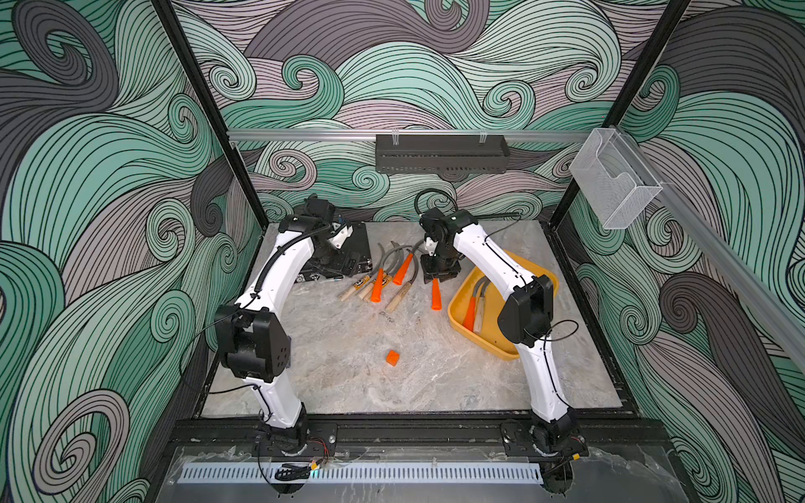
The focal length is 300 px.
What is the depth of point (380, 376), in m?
0.854
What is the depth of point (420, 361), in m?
0.881
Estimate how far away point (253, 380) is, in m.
0.519
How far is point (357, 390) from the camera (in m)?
0.829
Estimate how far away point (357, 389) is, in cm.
83.1
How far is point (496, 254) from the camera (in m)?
0.618
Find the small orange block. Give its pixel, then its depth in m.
(392, 357), 0.864 m
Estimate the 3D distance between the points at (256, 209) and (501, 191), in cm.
95.0
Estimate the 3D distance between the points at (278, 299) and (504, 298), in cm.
41.9
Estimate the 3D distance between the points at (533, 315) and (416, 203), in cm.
40.4
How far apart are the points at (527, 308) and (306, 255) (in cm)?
42.7
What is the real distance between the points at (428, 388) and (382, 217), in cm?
68.4
